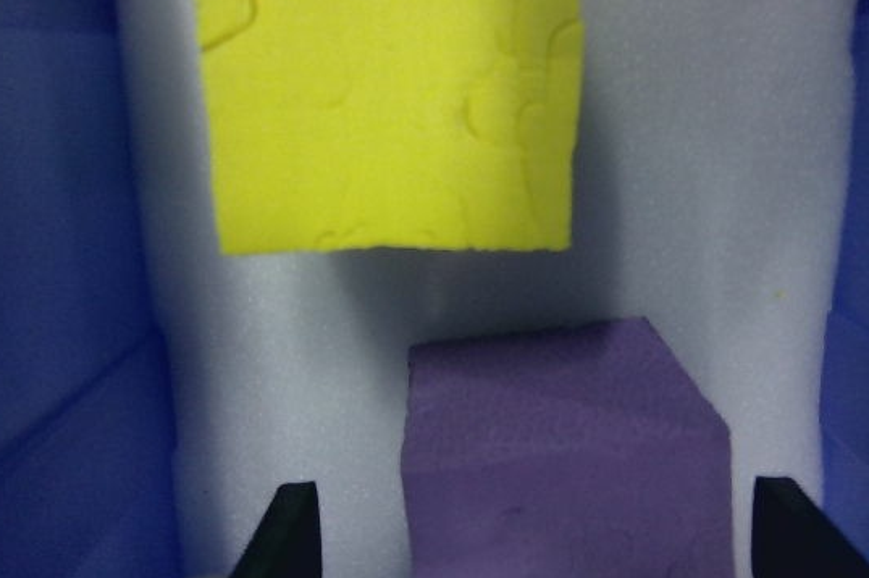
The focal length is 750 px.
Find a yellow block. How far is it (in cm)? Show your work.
Position in the image: (380, 47)
Endpoints: (201, 61), (582, 47)
Size in the image = √((582 - 201)² + (61 - 47)²) = 381 px
Real size ≈ 5.9 cm
Distance from the camera = focal length × real size / size in the image = 750 × 5.9 / 381 = 11.6 cm
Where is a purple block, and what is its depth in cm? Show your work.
Position in the image: (566, 475)
Endpoints: (403, 479), (731, 467)
Size in the image = √((731 - 403)² + (479 - 467)²) = 328 px
Real size ≈ 5.8 cm
Distance from the camera = focal length × real size / size in the image = 750 × 5.8 / 328 = 13.3 cm
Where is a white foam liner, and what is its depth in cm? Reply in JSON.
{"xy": [711, 167], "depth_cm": 18.0}
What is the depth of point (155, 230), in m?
0.180
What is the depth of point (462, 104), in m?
0.117
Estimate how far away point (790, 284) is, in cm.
18.6
